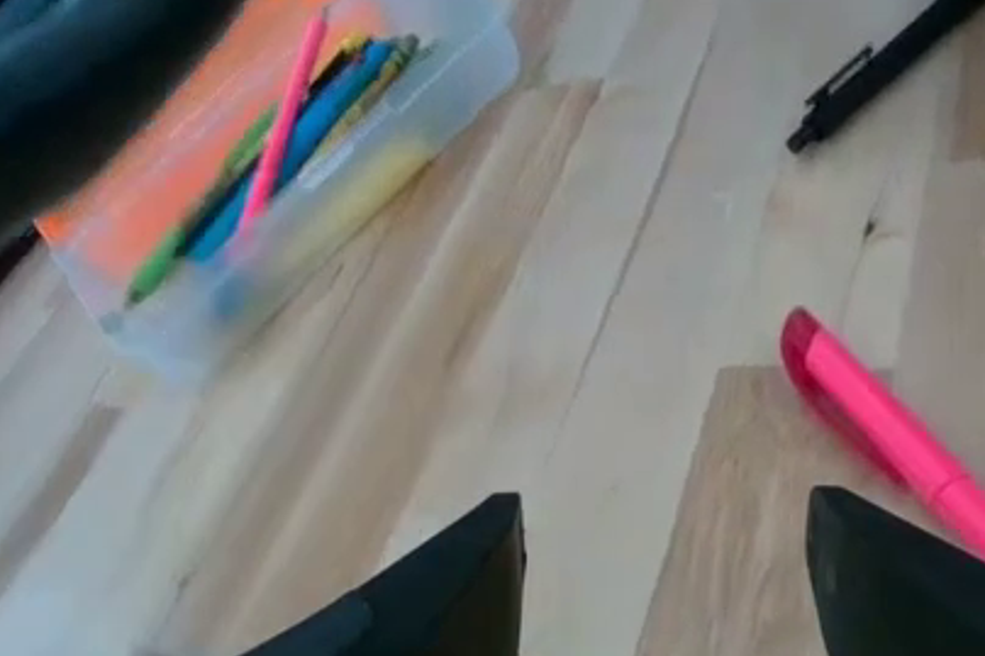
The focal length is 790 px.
With the camera turned upside down around its lens axis, which side of the thin pink pencil located at (284, 115) would the thick pink pen located at (842, 386) be on, left or right?
Answer: left
Switching sharp focus from the thick pink pen located at (842, 386) to the thin pink pencil located at (284, 115), should the focus distance move farther or nearer?
Answer: farther
Starting at the thin pink pencil located at (284, 115) in the picture, which horizontal direction leads toward the thick pink pen located at (842, 386), right or left?
Answer: right
Plotting raw top-origin pixel (x, y) centers on a standard y-up chart, which point sits nearer the chart's top, the thin pink pencil located at (284, 115) or the thick pink pen located at (842, 386)?
Answer: the thick pink pen
